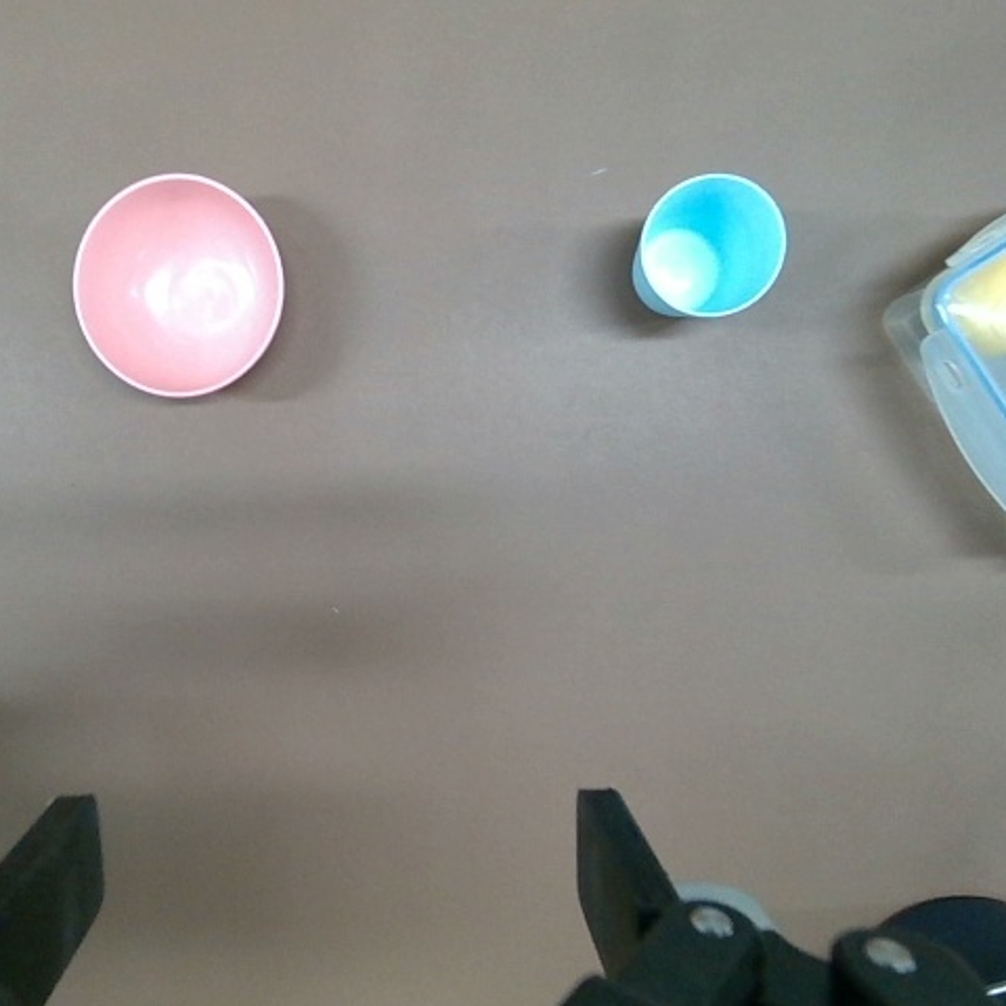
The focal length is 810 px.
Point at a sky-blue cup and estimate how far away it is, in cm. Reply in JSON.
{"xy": [713, 235], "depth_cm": 49.8}
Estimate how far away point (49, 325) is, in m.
0.56
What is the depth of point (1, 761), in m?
0.60
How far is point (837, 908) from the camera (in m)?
0.55
